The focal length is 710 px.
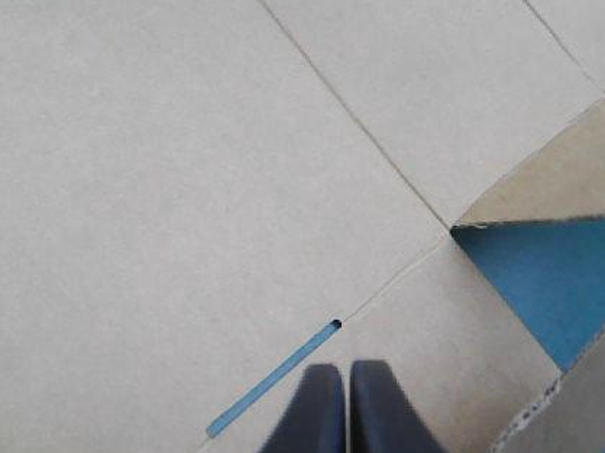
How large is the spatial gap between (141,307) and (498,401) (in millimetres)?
139

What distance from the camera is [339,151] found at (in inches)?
11.40

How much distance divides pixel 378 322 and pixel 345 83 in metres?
0.102

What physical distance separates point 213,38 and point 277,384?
13.9cm

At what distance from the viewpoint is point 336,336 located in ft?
0.866

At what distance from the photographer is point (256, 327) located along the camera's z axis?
0.845 feet

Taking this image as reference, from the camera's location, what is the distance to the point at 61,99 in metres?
0.266

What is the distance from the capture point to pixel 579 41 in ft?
1.139

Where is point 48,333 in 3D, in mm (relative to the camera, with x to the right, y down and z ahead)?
(-82, 35, 239)

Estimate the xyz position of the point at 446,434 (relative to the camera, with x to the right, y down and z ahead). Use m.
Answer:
(0.053, 0.077, 0.263)

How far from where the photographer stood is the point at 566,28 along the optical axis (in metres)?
0.348

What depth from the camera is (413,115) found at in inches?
12.02

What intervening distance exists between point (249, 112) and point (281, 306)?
0.079 metres

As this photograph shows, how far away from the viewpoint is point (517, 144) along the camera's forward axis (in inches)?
12.44

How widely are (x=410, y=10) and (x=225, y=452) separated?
20.6 cm

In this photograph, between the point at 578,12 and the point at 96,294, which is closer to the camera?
the point at 96,294

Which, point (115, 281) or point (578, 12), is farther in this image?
point (578, 12)

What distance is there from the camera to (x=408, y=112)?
1.001 feet

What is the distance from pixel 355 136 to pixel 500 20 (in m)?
0.103

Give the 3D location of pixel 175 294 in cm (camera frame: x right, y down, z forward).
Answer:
(-4.4, 2.4, 25.4)
